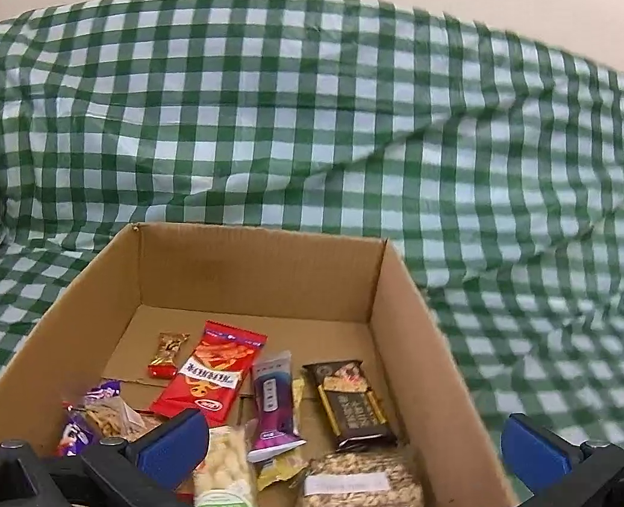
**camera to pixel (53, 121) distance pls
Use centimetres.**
~63.0 cm.

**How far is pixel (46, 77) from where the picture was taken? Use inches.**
~24.1 in.

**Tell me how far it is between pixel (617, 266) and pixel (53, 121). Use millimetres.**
~1020 mm.

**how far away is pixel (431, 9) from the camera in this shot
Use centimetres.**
~77.7 cm.

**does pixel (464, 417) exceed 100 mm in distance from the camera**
Yes.

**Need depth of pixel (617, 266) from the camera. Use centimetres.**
~70.3 cm.

